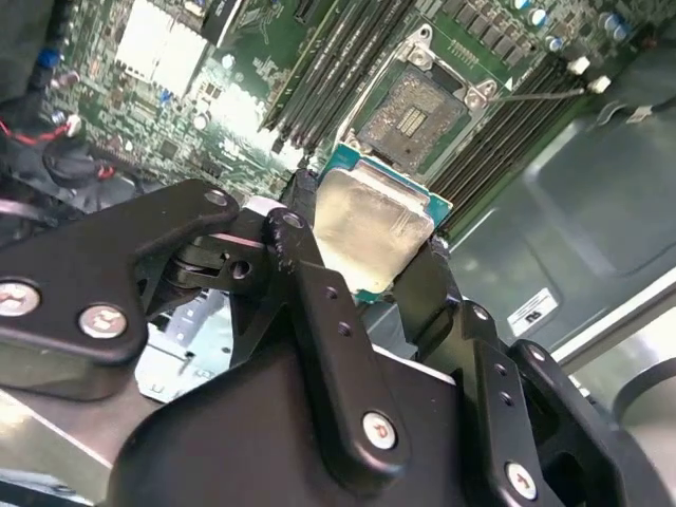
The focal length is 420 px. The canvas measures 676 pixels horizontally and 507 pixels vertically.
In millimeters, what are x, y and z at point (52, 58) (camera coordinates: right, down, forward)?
(-179, -122, 261)

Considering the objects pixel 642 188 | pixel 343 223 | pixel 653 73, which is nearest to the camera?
pixel 343 223

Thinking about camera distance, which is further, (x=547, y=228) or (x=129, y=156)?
(x=129, y=156)

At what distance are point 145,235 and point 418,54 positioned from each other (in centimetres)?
23.0

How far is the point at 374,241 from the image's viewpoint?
14.5 centimetres

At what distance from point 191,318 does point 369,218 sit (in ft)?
0.746

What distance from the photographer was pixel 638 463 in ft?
0.287

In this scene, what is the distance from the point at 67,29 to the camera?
255mm

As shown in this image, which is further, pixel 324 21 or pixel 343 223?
pixel 324 21

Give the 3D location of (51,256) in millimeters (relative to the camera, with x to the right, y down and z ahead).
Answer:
(-45, 1, 66)

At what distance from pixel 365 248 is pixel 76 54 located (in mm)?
245

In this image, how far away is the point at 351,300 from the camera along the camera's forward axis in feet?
0.287

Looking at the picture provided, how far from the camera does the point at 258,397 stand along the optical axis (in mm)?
66

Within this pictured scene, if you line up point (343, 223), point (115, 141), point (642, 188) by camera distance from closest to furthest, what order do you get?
point (343, 223)
point (642, 188)
point (115, 141)

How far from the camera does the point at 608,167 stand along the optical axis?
9.65 inches

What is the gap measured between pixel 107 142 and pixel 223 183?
0.085 metres

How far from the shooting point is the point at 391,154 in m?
0.296

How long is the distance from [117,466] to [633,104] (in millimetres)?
306

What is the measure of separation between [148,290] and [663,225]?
0.734 feet

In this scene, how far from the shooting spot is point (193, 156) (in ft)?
0.993

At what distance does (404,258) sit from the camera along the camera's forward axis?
0.149 metres

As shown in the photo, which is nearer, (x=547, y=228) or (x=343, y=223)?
(x=343, y=223)

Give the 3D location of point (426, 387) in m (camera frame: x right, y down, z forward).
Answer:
(0.019, 0.028, 0.086)
